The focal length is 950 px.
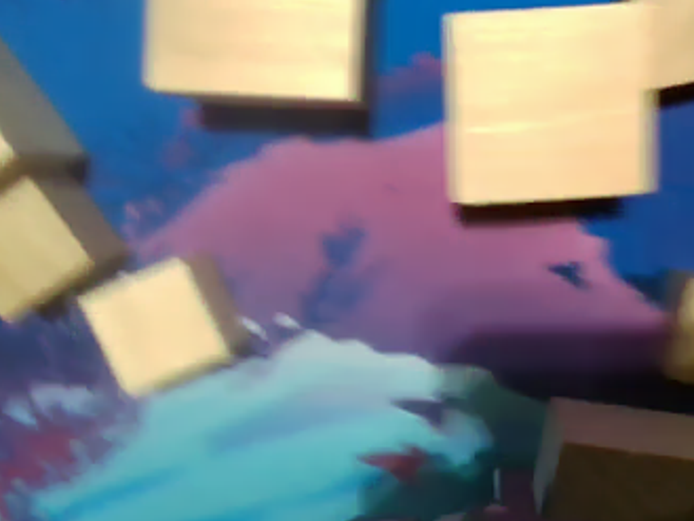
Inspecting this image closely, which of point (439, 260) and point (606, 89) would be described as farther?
point (439, 260)

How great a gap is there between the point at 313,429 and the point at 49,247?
9.3 centimetres

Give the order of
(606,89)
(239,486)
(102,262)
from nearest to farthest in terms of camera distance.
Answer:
1. (606,89)
2. (102,262)
3. (239,486)

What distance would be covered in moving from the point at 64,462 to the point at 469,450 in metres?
0.124

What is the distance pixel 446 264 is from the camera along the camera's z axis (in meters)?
0.291

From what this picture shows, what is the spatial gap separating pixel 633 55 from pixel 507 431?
0.125 meters

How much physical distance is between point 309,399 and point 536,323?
0.074 m

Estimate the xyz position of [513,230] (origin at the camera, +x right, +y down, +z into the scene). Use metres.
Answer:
(0.051, -0.009, 0.288)

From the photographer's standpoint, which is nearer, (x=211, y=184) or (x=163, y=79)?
(x=163, y=79)

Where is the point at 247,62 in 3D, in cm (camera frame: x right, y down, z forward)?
(-2.4, -4.9, 24.1)

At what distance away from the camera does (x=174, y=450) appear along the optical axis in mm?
305

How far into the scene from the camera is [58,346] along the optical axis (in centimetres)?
30.4

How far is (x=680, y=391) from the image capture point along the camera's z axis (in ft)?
0.949

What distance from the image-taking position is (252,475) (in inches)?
11.98

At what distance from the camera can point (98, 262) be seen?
0.907 ft

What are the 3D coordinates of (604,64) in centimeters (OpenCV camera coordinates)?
(6.4, -4.9, 23.3)

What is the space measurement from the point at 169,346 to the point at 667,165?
15.5 centimetres

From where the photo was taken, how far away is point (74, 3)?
0.291m

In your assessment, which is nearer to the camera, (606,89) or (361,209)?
(606,89)

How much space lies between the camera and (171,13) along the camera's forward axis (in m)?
0.241

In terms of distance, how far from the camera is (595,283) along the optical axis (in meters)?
0.288

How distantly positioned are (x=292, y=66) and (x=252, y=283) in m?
0.080

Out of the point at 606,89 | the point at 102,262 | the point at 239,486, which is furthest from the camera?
the point at 239,486
